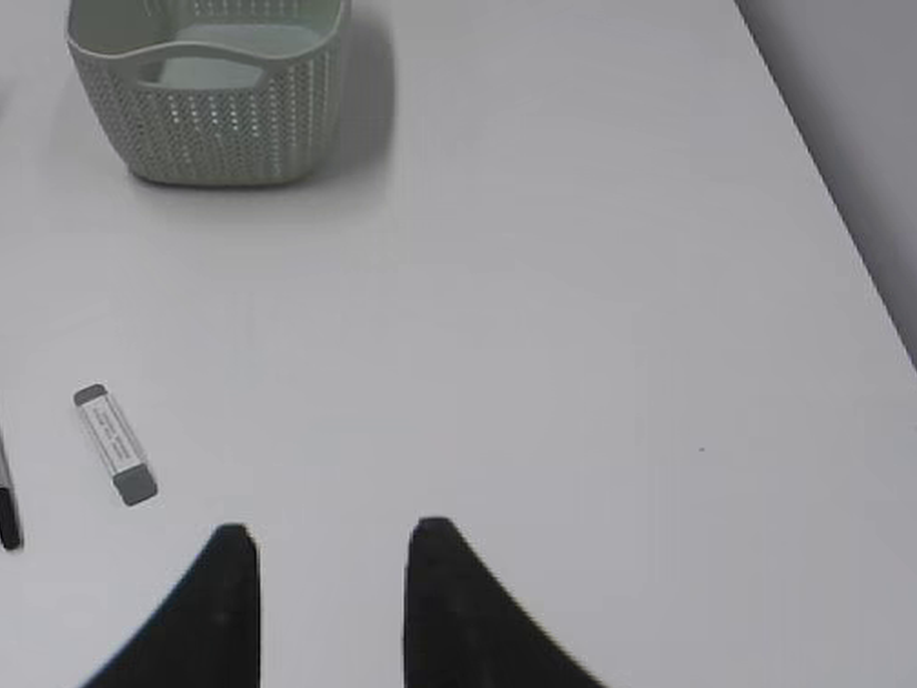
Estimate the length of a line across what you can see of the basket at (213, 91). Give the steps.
True size ≈ 13.5 cm
Edges: (86, 92), (341, 92)
Apparent size = 341 − 86 = 255 px
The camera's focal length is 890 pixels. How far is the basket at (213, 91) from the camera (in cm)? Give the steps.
Distance = focal length × true size / apparent size = 890 × 13.5 / 255 = 47.1 cm
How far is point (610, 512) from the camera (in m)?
0.379
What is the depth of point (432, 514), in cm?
38.1
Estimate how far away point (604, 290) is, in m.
0.457
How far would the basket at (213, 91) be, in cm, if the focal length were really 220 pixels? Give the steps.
Distance = focal length × true size / apparent size = 220 × 13.5 / 255 = 11.6 cm
